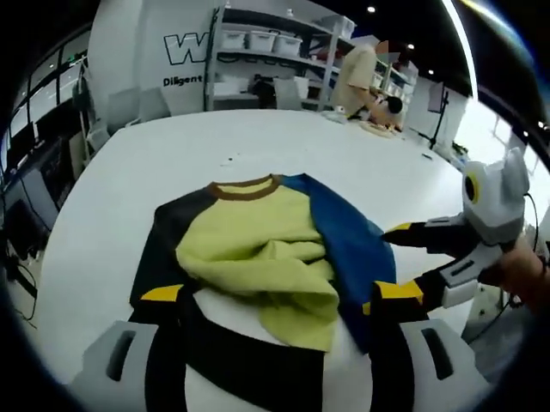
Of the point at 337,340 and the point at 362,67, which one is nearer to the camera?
the point at 337,340

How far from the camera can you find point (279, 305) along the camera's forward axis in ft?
0.575

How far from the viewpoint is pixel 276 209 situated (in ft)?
0.956

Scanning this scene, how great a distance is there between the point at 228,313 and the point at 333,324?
0.115 m

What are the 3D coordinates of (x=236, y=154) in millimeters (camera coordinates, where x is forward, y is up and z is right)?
(435, 127, -105)

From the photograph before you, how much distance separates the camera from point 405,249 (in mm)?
263

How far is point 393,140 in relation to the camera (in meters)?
0.978

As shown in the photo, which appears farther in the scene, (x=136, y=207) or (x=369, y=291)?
(x=136, y=207)

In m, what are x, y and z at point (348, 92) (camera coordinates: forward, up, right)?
(1.107, 0.855, 0.523)

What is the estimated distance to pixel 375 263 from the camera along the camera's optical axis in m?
0.203

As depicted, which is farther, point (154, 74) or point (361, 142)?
point (154, 74)

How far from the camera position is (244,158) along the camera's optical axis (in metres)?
0.425

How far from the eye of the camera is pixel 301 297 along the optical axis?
0.157m

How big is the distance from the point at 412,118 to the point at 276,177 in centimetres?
490.7

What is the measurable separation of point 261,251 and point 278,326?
9.0 cm

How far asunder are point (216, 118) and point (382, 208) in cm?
71.3

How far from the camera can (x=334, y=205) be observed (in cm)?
29.8

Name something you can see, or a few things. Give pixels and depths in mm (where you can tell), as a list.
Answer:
- sweatshirt (258,241): 220 mm
- black sleeve (160,248): 196 mm
- blue sleeve (348,245): 219 mm
- black strip (249,365)
- person (366,77): 941 mm
- white table (172,154): 409 mm
